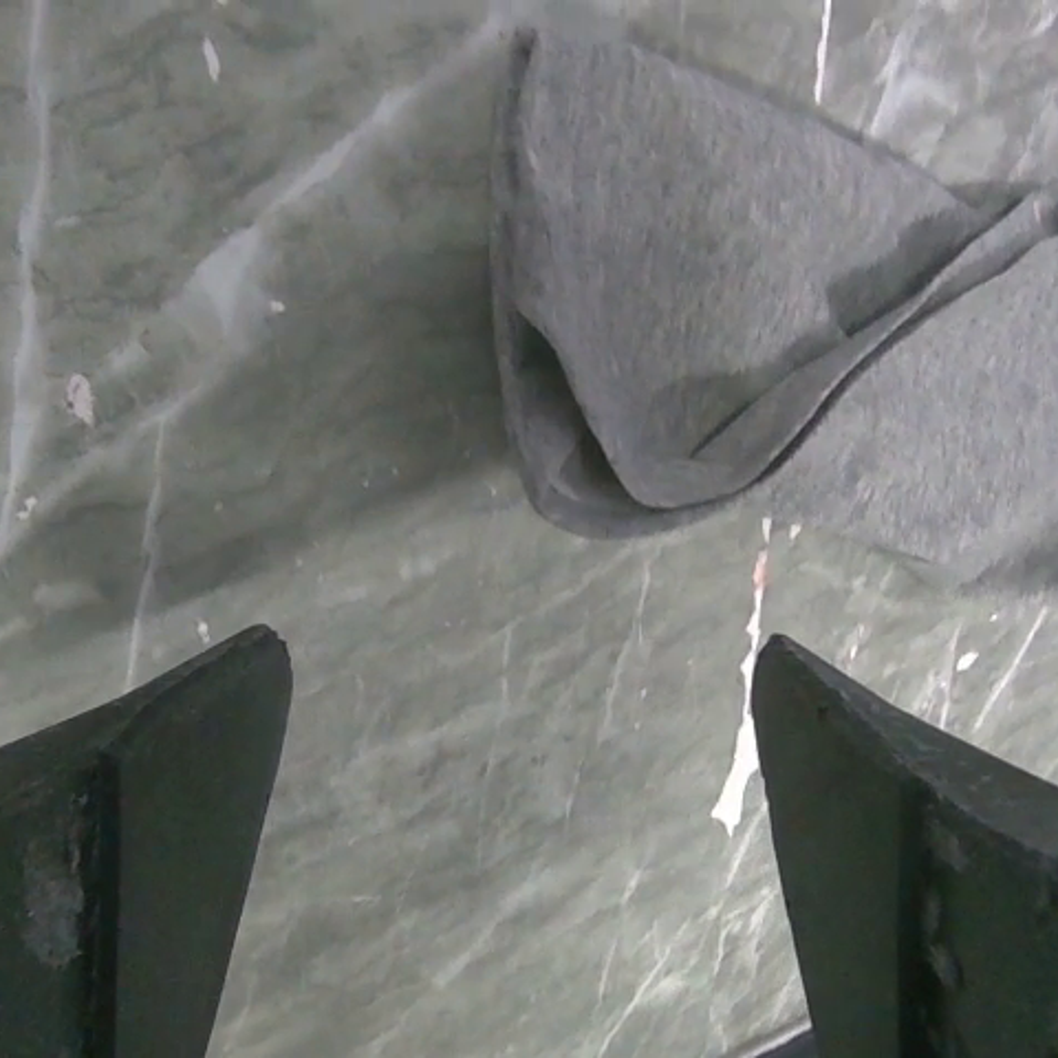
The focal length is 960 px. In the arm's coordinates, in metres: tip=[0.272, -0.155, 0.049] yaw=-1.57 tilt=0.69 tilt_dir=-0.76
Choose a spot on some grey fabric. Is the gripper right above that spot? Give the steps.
Grey fabric: pixel (821, 342)
Spot straight below the gripper: (422, 554)
Error right in the image: about 0.085 m
Error up in the image: about 0.034 m
Image right, in the arm's axes = (cos(yaw), sin(yaw)) = (cos(-1.57), sin(-1.57)) = (0.001, -1.000)
Image up, in the arm's axes = (-sin(yaw), cos(yaw)) = (1.000, 0.001)
Move = error right * image right + error up * image up = 0.085 * (0.001, -1.000) + 0.034 * (1.000, 0.001) = (0.034, -0.085) m
Goal = tip + move = (0.272, -0.155) + (0.034, -0.085) = (0.306, -0.240) m
Length of the move = sqrt(0.034^2 + (-0.085)^2) = 0.092 m
Lined up (within 0.02 m)? 0.092 >= 0.02, so no
